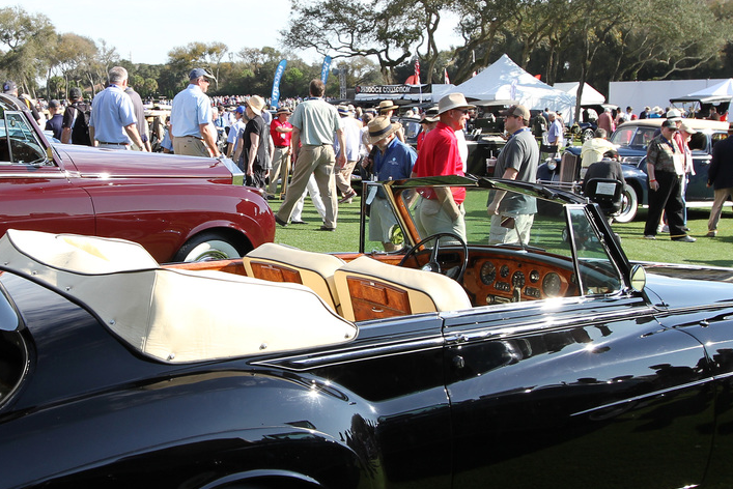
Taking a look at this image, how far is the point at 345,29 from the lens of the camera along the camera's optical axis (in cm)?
5518

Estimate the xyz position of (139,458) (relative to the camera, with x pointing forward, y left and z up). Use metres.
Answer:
(2.51, 0.60, -0.57)

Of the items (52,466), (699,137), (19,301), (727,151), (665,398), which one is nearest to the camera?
(52,466)

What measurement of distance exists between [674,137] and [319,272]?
38.5 feet

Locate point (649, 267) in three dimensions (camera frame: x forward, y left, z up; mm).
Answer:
(4475, -1236, -102)

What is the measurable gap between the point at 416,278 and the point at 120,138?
854 centimetres

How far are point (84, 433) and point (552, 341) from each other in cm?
170

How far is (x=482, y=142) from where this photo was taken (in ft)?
58.0

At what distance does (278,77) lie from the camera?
99.6 ft

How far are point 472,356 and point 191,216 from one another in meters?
4.57

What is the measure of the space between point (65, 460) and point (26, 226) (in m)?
4.88

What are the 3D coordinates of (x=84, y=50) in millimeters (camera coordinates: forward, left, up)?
(63809, 19182, 13260)

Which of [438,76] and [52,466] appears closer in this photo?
[52,466]

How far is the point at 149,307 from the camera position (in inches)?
111

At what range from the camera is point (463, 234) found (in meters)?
4.51

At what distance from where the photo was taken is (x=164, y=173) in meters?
7.88

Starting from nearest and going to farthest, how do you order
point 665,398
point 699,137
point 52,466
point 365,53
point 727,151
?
point 52,466 < point 665,398 < point 727,151 < point 699,137 < point 365,53

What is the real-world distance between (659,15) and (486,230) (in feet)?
157

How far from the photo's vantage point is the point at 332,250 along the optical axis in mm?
11206

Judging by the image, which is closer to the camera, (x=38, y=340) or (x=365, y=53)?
(x=38, y=340)

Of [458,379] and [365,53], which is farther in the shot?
[365,53]

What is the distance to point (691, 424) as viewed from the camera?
3.66m

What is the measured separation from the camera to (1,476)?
2354 millimetres
